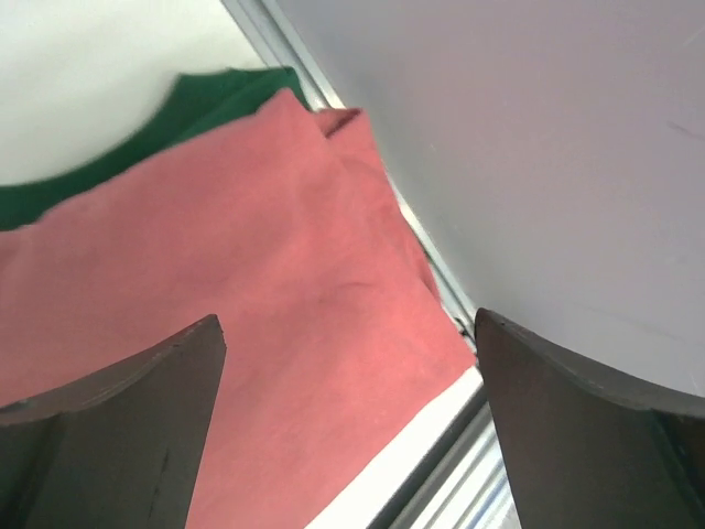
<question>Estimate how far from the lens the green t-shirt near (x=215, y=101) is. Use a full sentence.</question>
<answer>From where the picture was taken, the green t-shirt near (x=215, y=101) is about 25.9 centimetres away.</answer>
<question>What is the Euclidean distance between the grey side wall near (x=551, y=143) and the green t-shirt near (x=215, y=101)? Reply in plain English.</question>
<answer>Straight-line distance, the grey side wall near (x=551, y=143) to the green t-shirt near (x=215, y=101): 19.5 centimetres.</answer>
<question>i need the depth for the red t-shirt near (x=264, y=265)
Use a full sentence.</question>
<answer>Looking through the camera, the red t-shirt near (x=264, y=265) is about 27.6 centimetres away.</answer>
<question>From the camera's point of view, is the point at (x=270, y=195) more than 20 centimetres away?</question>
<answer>yep</answer>
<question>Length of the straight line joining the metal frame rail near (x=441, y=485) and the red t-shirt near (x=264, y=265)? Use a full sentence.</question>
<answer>The metal frame rail near (x=441, y=485) and the red t-shirt near (x=264, y=265) are 26.4 centimetres apart.</answer>
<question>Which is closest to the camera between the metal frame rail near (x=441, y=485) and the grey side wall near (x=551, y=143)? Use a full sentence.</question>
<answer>Of the metal frame rail near (x=441, y=485) and the grey side wall near (x=551, y=143), the camera is closer to the grey side wall.</answer>
